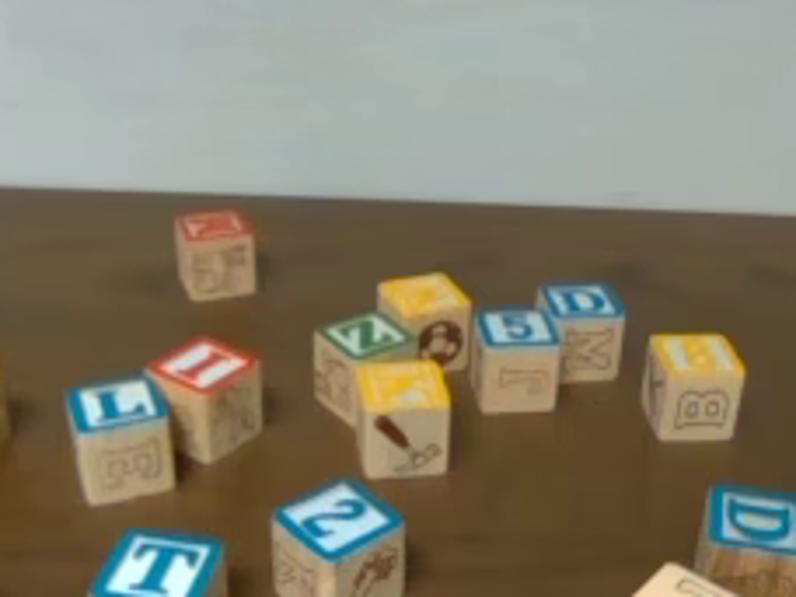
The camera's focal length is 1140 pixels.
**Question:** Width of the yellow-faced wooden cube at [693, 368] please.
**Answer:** about 0.036 meters

